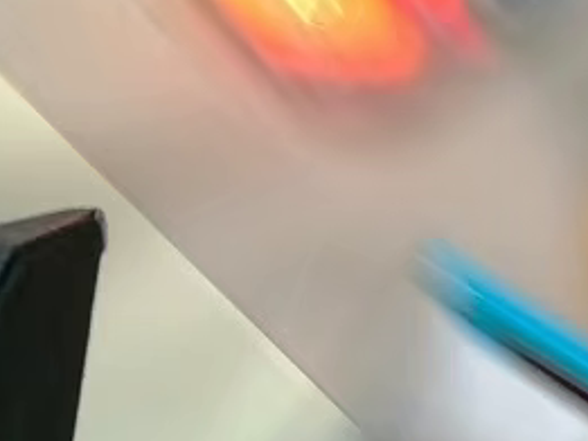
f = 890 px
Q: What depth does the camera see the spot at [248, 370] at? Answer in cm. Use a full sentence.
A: Seen from the camera, the spot at [248, 370] lies at a depth of 28.8 cm.
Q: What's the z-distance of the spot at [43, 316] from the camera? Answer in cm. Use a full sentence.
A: In camera coordinates, the spot at [43, 316] has a depth of 8.0 cm.
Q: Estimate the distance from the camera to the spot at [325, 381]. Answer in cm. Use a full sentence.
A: Seen from the camera, the spot at [325, 381] lies at a depth of 28.9 cm.
